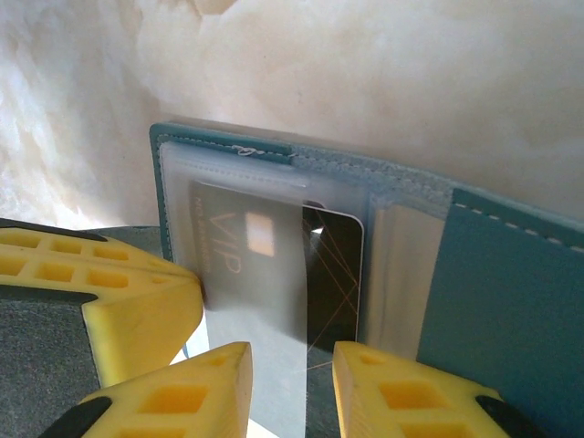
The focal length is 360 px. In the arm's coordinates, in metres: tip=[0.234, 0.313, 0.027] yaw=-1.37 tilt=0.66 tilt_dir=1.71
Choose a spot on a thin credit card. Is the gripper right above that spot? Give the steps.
Thin credit card: at (278, 264)
Where the gripper would land: (314, 339)
Gap right in the image: about -0.012 m
Gap up in the image: about 0.020 m
Image right, in the arm's axes = (cos(yaw), sin(yaw)) = (cos(-1.37), sin(-1.37)) = (0.199, -0.980)
Image up, in the arm's axes = (-sin(yaw), cos(yaw)) = (0.980, 0.199)
Move = gap right * image right + gap up * image up = -0.012 * (0.199, -0.980) + 0.020 * (0.980, 0.199) = (0.017, 0.016) m
New position = tip + move = (0.234, 0.313) + (0.017, 0.016) = (0.251, 0.329) m
Distance to move = sqrt(0.017^2 + 0.016^2) = 0.023 m
Lined up (within 0.02 m)? 0.023 >= 0.02, so no
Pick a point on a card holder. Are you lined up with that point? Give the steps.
Card holder: at (404, 205)
Where the gripper would land: (314, 339)
Gap right in the image: about 0.019 m
Gap up in the image: about 0.043 m
Image right, in the arm's axes = (cos(yaw), sin(yaw)) = (cos(-1.37), sin(-1.37)) = (0.199, -0.980)
Image up, in the arm's axes = (-sin(yaw), cos(yaw)) = (0.980, 0.199)
Move = gap right * image right + gap up * image up = 0.019 * (0.199, -0.980) + 0.043 * (0.980, 0.199) = (0.046, -0.010) m
New position = tip + move = (0.234, 0.313) + (0.046, -0.010) = (0.280, 0.303) m
Distance to move = sqrt(0.046^2 + (-0.010)^2) = 0.047 m
Lined up (within 0.02 m)? 0.047 >= 0.02, so no
